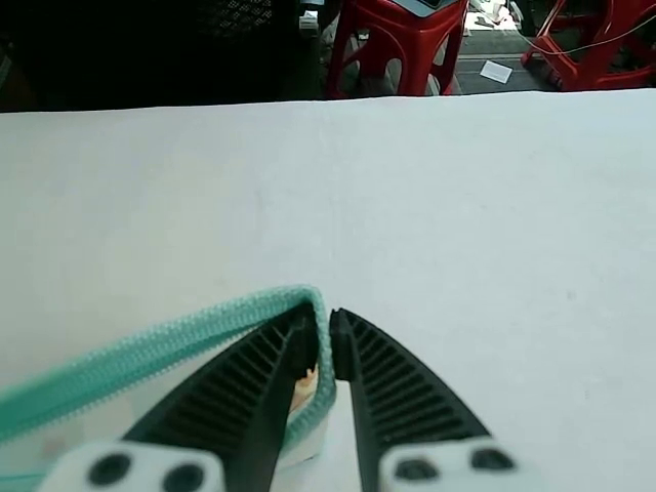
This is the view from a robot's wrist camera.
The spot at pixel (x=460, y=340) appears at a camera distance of 29.3cm.
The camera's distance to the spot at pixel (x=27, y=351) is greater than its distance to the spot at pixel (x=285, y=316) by 13.7cm.
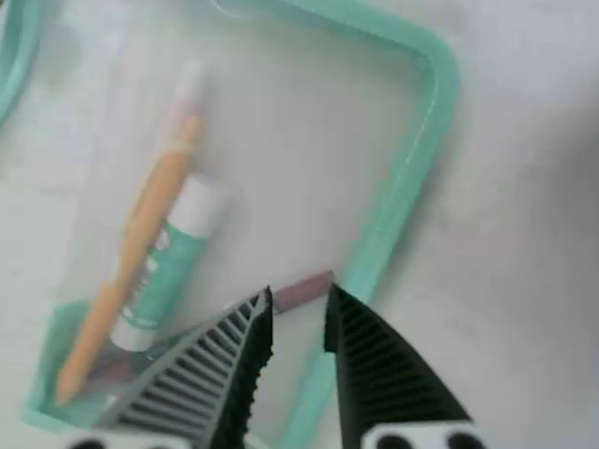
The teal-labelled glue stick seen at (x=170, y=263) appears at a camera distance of 19.8cm.
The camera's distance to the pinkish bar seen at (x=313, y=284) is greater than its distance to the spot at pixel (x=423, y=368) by 10.2cm.
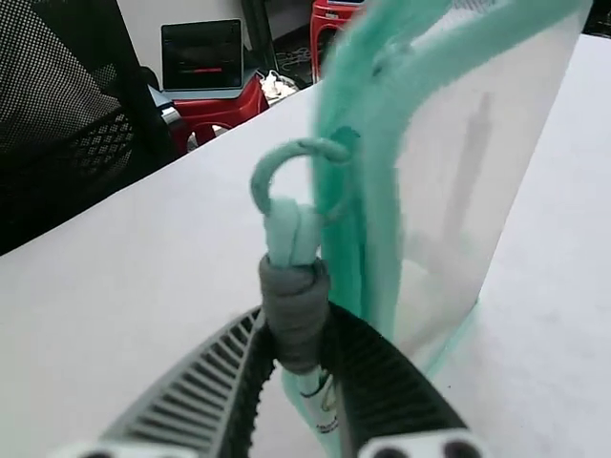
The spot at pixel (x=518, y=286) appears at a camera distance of 27.8cm.
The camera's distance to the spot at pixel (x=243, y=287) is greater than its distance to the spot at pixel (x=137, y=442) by 23.5cm.
